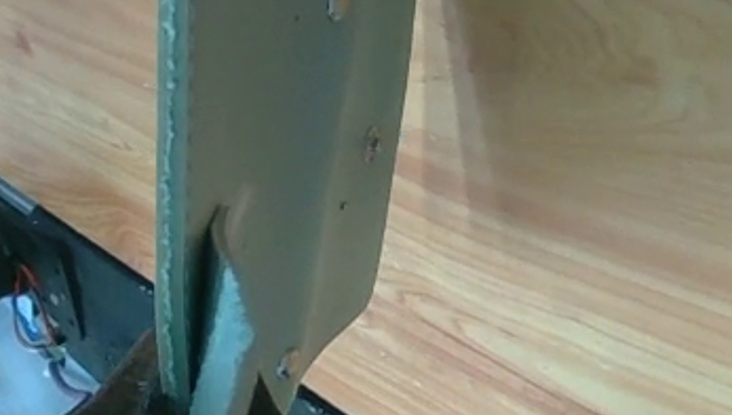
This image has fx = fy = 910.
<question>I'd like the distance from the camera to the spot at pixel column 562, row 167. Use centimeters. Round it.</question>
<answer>24 cm</answer>
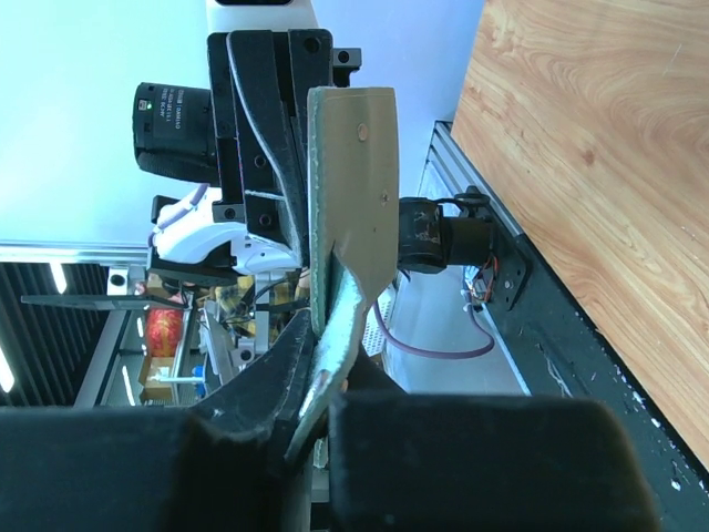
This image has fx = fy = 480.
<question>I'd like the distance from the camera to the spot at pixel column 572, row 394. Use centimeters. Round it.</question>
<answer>46 cm</answer>
